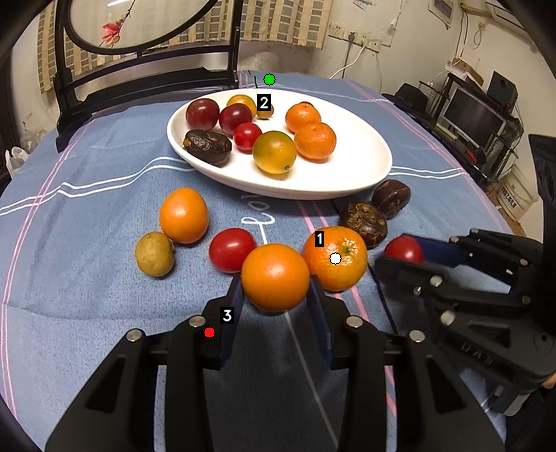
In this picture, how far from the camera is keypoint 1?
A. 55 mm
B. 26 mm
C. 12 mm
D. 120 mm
D
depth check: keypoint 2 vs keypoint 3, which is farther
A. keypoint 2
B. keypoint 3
A
